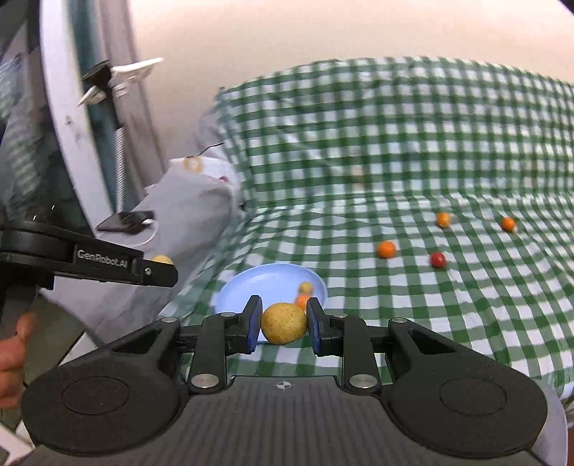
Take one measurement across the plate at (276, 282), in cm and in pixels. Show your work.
Real span ≈ 19.7 cm
Edge pixels: (220, 290), (324, 283)
Apparent span = sqrt((324 - 220)^2 + (290 - 283)^2) = 104 px
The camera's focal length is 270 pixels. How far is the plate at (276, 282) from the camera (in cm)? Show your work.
Depth = focal length * real span / apparent span = 270 * 19.7 / 104 = 51.1 cm
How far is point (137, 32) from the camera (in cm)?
83.2
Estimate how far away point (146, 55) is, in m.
0.899
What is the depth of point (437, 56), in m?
0.642
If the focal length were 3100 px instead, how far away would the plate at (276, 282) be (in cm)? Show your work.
Depth = focal length * real span / apparent span = 3100 * 19.7 / 104 = 587.2 cm
